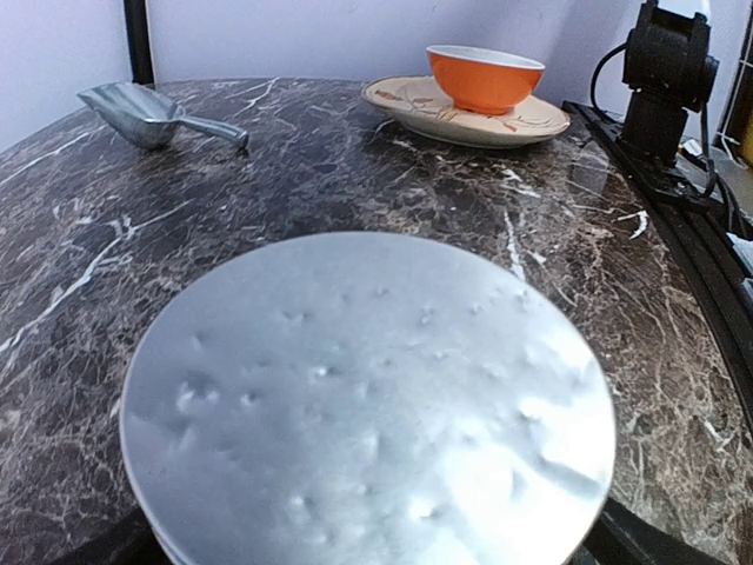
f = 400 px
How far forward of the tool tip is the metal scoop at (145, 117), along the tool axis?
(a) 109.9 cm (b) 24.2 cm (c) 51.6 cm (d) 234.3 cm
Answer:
(b) 24.2 cm
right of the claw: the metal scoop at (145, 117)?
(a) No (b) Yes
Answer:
(a) No
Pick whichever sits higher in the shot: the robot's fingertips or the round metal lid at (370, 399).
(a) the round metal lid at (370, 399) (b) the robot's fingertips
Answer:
(a) the round metal lid at (370, 399)
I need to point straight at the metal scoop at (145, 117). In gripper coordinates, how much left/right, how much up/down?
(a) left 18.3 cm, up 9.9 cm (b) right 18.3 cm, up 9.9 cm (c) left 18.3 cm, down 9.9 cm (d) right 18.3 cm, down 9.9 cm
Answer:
(a) left 18.3 cm, up 9.9 cm
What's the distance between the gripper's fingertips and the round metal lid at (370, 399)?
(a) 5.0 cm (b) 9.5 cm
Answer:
(a) 5.0 cm
